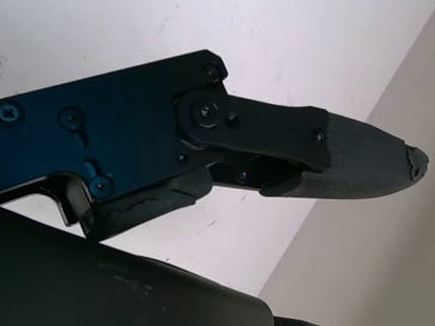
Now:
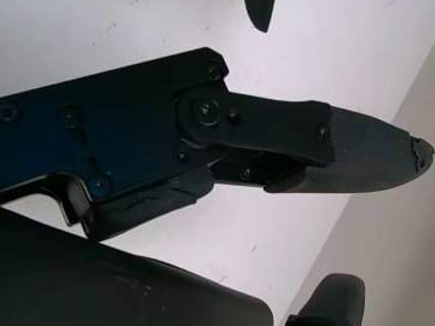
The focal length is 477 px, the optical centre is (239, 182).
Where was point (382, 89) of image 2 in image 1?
[373, 61]
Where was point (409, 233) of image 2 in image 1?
[395, 211]
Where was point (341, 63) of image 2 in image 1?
[333, 27]
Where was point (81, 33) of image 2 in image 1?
out of view
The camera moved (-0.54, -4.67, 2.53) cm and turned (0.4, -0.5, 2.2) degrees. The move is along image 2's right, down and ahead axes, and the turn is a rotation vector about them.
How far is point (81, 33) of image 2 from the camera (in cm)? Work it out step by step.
Same point in image 1: out of view, so can't triangulate
Estimated depth ≈ 24.4 cm
